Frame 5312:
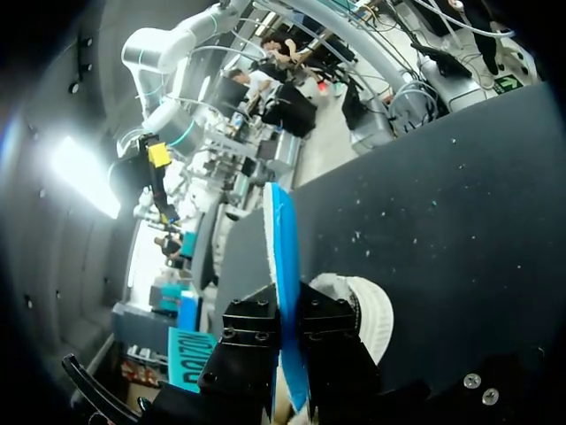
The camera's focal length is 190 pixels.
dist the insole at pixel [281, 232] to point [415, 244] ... 11.6 cm
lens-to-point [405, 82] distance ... 57.3 cm
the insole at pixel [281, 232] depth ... 9.1 cm
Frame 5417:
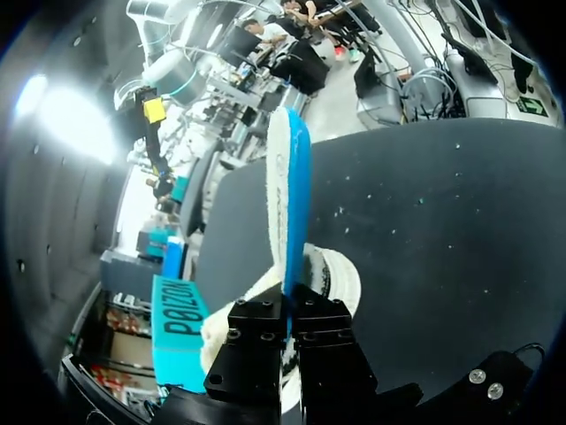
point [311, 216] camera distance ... 22.9 cm
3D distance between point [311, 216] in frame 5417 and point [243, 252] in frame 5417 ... 17.7 cm
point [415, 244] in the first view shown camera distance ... 12.9 cm
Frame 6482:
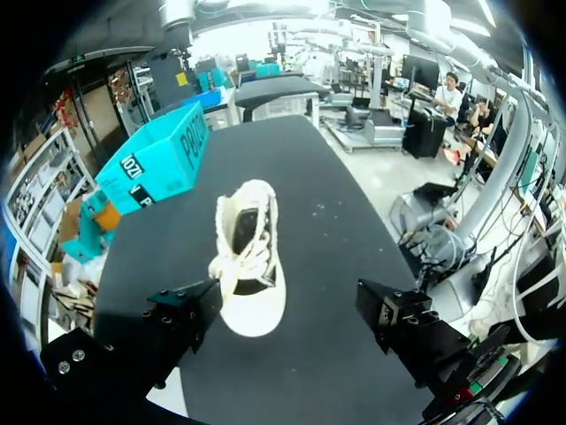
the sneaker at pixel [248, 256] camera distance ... 21.2 cm
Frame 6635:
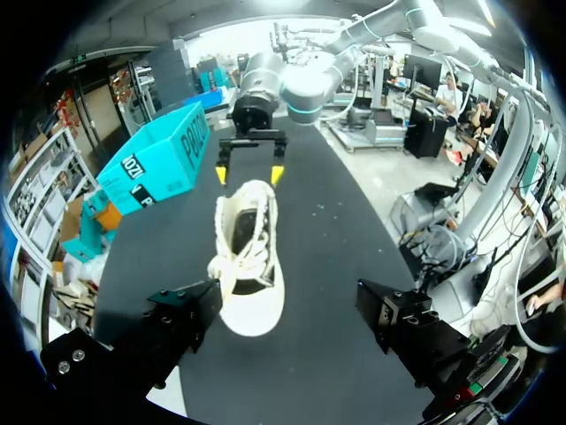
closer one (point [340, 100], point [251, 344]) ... point [251, 344]
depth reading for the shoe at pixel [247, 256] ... 21.3 cm
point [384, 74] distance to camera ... 140.6 cm
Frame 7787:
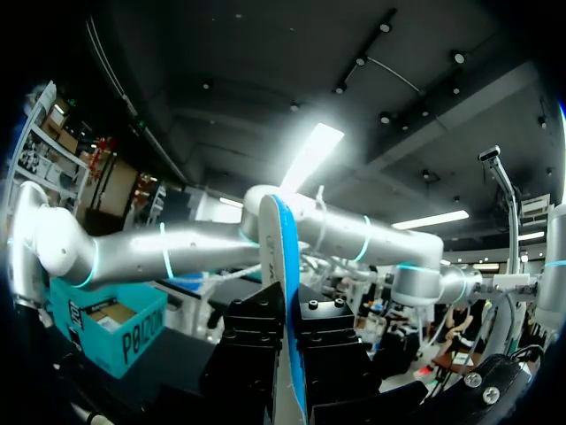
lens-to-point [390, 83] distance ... 128.3 cm
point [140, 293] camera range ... 52.7 cm
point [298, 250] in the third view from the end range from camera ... 30.4 cm
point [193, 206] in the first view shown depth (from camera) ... 415.9 cm
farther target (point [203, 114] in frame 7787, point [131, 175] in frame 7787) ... point [131, 175] in frame 7787
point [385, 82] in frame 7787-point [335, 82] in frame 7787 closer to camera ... point [385, 82] in frame 7787
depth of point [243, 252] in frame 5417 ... 34.5 cm
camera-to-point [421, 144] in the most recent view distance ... 152.5 cm
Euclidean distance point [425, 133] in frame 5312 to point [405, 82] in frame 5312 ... 81.0 cm
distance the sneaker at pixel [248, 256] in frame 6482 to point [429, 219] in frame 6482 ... 103.8 cm
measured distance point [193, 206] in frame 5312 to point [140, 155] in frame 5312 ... 446.5 cm
